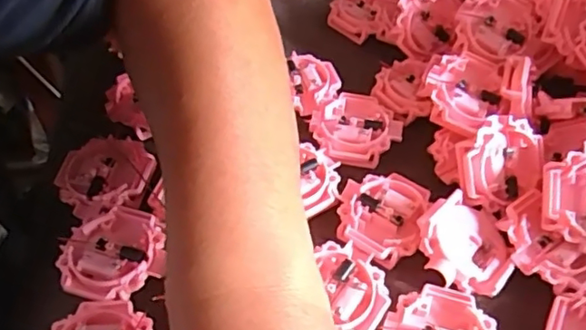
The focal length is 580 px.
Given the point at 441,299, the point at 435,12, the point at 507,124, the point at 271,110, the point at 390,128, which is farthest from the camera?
the point at 435,12

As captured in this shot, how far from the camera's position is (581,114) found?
33.1cm

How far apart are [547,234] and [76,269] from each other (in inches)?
9.42

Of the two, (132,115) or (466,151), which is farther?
(132,115)

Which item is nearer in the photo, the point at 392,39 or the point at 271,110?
the point at 271,110

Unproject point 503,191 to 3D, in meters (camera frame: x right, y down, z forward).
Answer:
(0.115, 0.015, 0.315)

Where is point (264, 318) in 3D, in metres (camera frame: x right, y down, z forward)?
(-0.010, 0.053, 0.200)

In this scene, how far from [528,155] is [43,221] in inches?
13.47

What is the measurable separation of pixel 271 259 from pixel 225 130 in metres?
0.057

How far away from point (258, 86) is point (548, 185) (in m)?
0.158

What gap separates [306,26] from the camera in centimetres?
44.8

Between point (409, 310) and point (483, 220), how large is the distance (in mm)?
69

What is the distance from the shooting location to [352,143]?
0.344m

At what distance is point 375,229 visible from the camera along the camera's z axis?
1.025 ft

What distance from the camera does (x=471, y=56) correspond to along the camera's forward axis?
0.360 m

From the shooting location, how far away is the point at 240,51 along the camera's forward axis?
0.829ft

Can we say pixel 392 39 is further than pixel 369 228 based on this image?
Yes

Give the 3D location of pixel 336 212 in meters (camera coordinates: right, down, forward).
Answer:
(0.024, 0.026, 0.318)

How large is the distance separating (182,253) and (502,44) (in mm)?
253

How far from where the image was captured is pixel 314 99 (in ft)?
1.221

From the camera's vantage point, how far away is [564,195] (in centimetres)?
30.0

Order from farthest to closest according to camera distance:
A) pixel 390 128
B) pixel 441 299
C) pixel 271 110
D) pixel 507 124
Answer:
pixel 390 128, pixel 507 124, pixel 441 299, pixel 271 110

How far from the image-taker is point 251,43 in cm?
25.8
